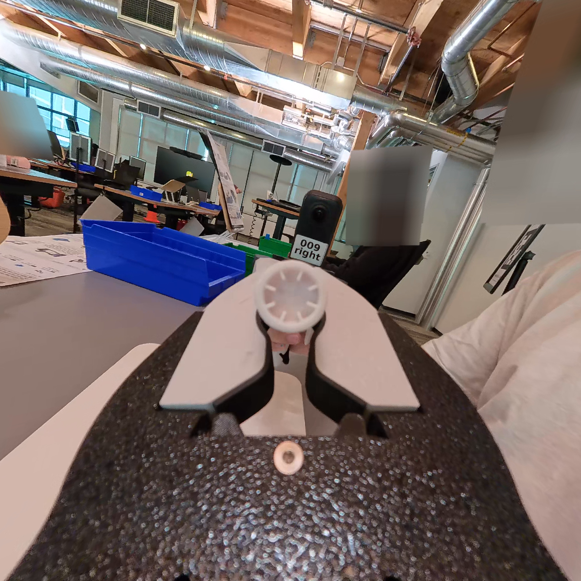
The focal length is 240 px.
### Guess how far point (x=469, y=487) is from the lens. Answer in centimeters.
~4.8 cm

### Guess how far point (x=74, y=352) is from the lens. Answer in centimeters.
~28.9 cm

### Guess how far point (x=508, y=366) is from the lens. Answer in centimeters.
~29.6 cm

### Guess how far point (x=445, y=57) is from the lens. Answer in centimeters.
~216.4 cm

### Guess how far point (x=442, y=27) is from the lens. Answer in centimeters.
~268.2 cm

